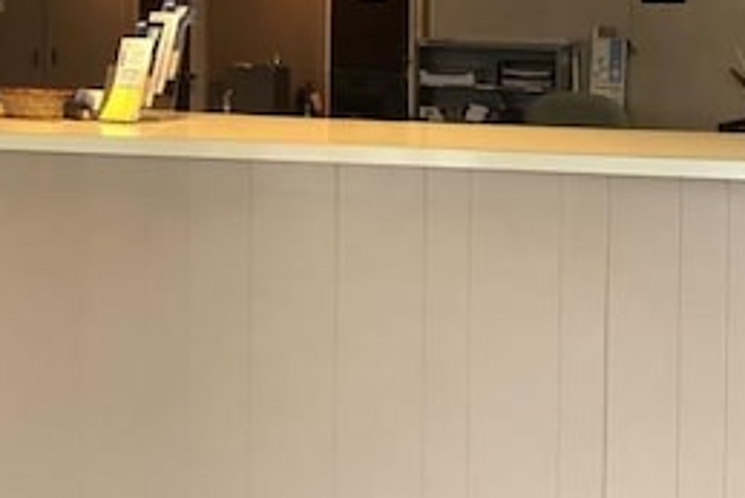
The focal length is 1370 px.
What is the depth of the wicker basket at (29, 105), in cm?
326.9
